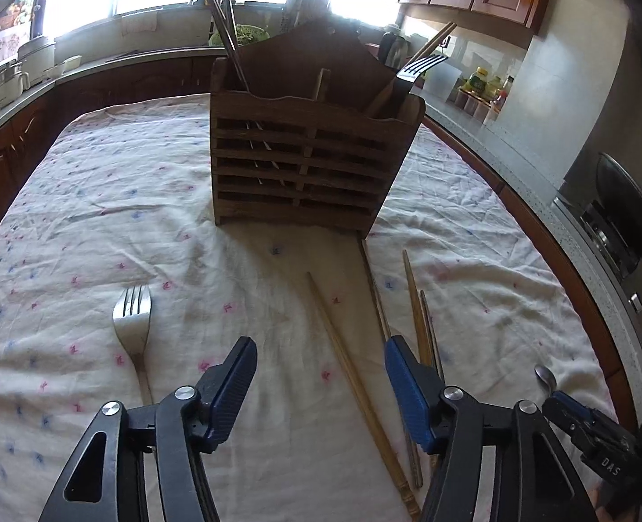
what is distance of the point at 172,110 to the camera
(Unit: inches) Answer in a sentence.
Relative to the camera, the point at 172,110 sits at a depth of 14 in.

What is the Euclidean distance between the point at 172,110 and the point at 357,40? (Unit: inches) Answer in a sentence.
In the real scene, the point at 172,110 and the point at 357,40 are separated by 14 in, point to point.

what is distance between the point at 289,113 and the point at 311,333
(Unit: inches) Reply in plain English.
Straight-line distance, the point at 289,113 to the point at 311,333: 6 in.

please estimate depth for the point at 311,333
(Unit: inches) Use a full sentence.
The distance from the camera to the point at 311,333 comes out to 7 in.

